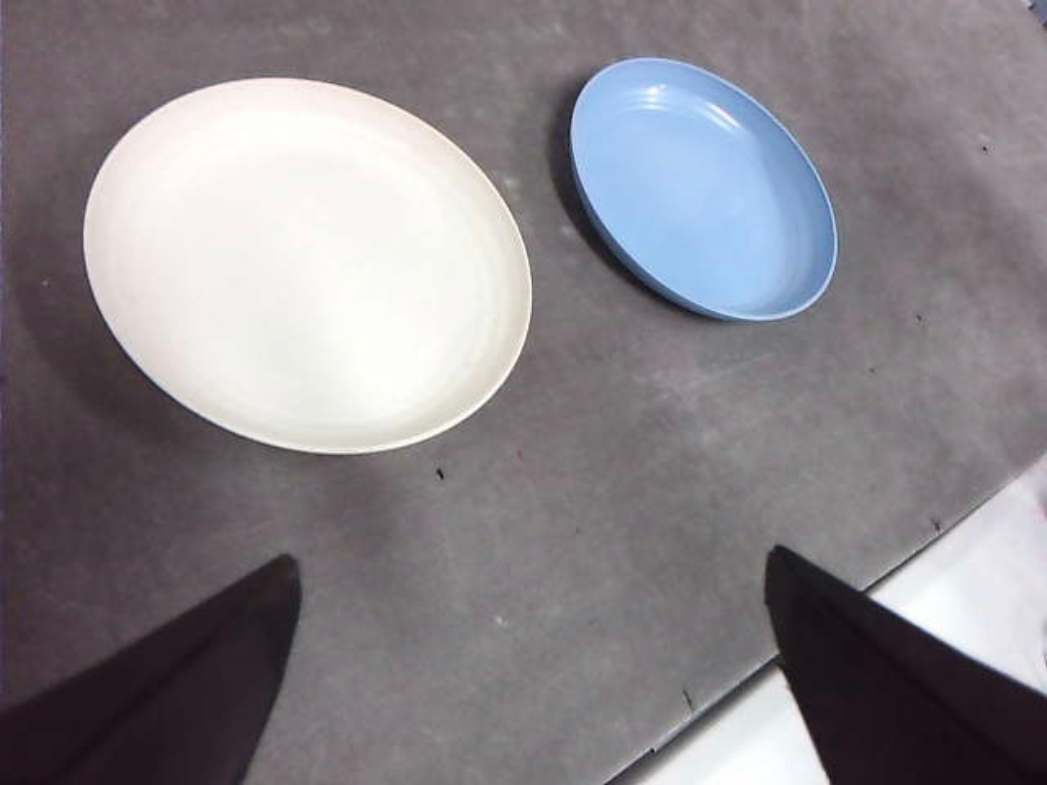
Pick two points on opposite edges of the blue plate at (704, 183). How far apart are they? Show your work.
Actual span ≈ 20.0 cm
Opposite edges: (588, 80), (811, 303)
Span in the image = √((811 − 588)² + (303 − 80)²) = 315 px
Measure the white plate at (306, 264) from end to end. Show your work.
Actual span ≈ 20.2 cm
Opposite edges: (85, 266), (529, 266)
Span in the image = 529 − 85 = 444 px
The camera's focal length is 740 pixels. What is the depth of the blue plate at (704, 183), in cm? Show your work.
Depth = focal length × actual span ÷ span in the image = 740 × 20.0 ÷ 315 = 47.0 cm
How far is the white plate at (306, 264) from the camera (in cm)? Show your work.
Depth = focal length × actual span ÷ span in the image = 740 × 20.2 ÷ 444 = 33.7 cm
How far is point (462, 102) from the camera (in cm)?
45.6
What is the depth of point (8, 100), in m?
0.343
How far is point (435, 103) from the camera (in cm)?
44.7
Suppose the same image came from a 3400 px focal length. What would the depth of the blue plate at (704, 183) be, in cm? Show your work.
Depth = focal length × actual span ÷ span in the image = 3400 × 20.0 ÷ 315 = 215.9 cm
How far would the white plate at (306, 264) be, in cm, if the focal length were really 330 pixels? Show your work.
Depth = focal length × actual span ÷ span in the image = 330 × 20.2 ÷ 444 = 15.0 cm
